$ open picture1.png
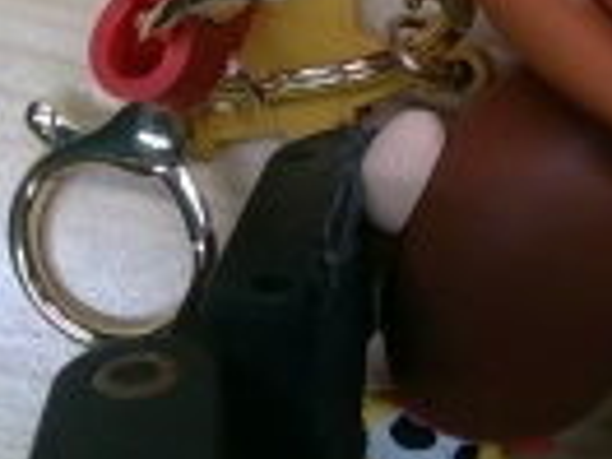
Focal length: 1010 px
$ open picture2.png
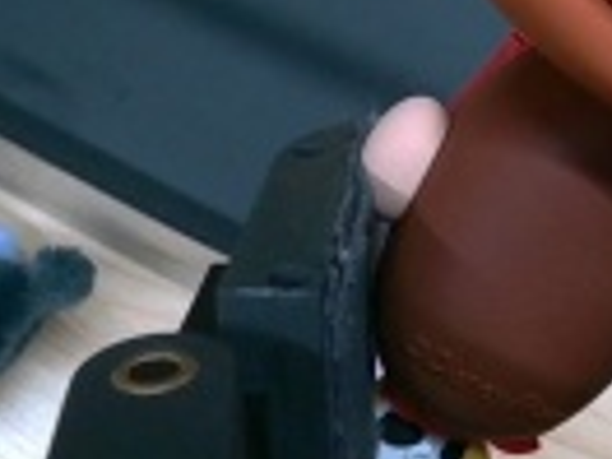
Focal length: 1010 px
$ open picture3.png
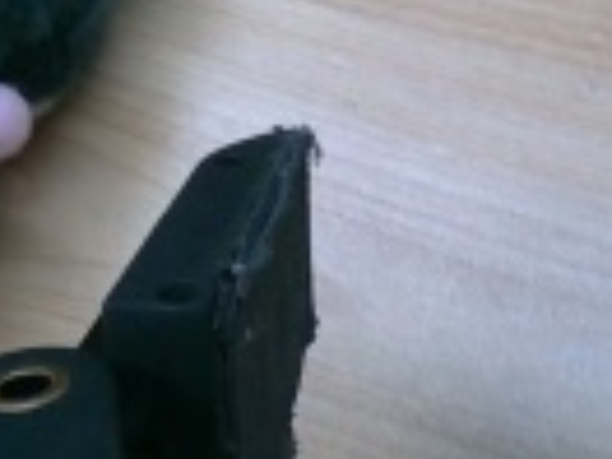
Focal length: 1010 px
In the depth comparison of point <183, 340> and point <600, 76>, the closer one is point <183, 340>.
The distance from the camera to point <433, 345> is 5.5 inches.
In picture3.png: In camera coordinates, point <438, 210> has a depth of 5.9 inches.
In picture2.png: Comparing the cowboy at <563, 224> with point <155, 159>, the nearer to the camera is the cowboy at <563, 224>.
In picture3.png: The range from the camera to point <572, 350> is 5.4 inches.
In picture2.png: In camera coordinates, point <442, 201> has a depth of 3.6 inches.
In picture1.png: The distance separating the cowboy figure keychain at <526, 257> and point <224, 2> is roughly 1.4 inches.
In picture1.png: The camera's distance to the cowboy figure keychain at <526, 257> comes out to 3.0 inches.
